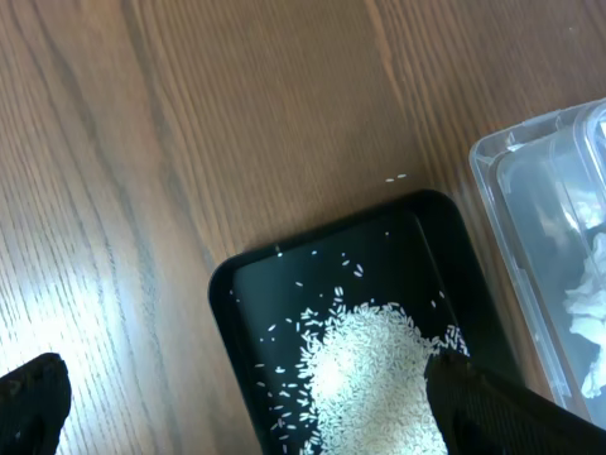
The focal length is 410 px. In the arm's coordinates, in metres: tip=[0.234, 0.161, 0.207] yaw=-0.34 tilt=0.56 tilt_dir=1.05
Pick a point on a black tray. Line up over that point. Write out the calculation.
Black tray: pixel (407, 240)
Spot straight below the gripper: (212, 299)
Gap right in the picture ≈ 0.152 m
Gap up in the picture ≈ 0.046 m
Picture right, in the arm's axes = (cos(yaw), sin(yaw)) = (cos(-0.34), sin(-0.34)) = (0.943, -0.333)
Picture up, in the arm's axes = (-sin(yaw), cos(yaw)) = (0.333, 0.943)
Move = gap right × picture right + gap up × picture up = 0.152 × (0.943, -0.333) + 0.046 × (0.333, 0.943) = (0.159, -0.007) m
Goal = tip + move = (0.234, 0.161) + (0.159, -0.007) = (0.393, 0.154) m
Distance to move = √(0.159² + (-0.007)²) = 0.159 m
Lined up to begin with (within 0.02 m)? 0.159 ≥ 0.02, so no
